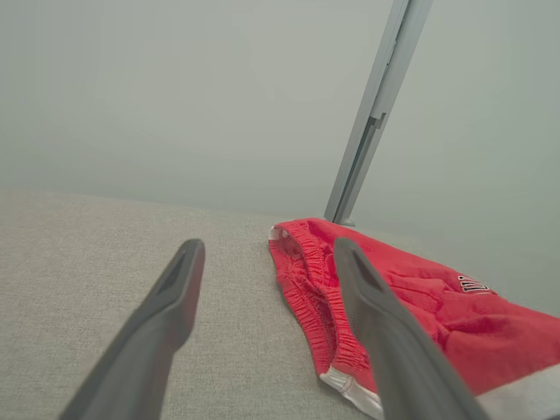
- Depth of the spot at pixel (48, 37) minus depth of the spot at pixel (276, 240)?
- Seen from the camera, the spot at pixel (48, 37) lies further off than the spot at pixel (276, 240) by about 15.7 cm.
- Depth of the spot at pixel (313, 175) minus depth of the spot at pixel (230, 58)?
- Seen from the camera, the spot at pixel (313, 175) lies further off than the spot at pixel (230, 58) by about 14.7 cm.
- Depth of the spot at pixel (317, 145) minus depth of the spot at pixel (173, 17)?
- Seen from the camera, the spot at pixel (317, 145) lies further off than the spot at pixel (173, 17) by about 16.4 cm.
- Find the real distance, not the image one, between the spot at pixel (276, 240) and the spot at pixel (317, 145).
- distance from the spot at pixel (276, 240) to the spot at pixel (317, 145) is roughly 39.6 cm
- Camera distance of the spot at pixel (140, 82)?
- From the lens, the spot at pixel (140, 82) is about 59.0 cm away.
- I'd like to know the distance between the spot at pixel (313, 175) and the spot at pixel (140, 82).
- Going straight from the spot at pixel (313, 175) to the spot at pixel (140, 82) covers 39.7 cm.
